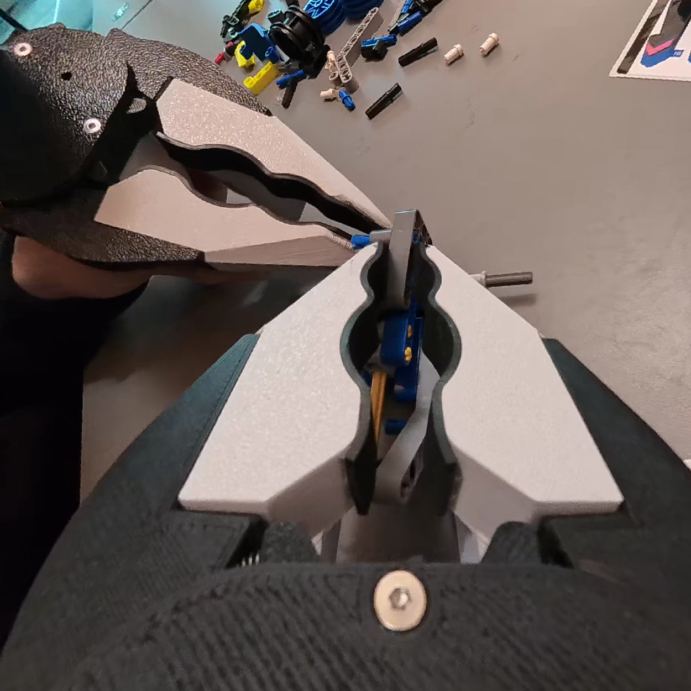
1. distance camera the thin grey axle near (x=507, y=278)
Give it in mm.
150
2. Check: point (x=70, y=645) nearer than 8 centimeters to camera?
Yes.
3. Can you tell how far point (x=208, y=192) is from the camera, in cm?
21
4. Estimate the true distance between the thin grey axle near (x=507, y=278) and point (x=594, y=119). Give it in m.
0.08
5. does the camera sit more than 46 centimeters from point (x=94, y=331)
No.
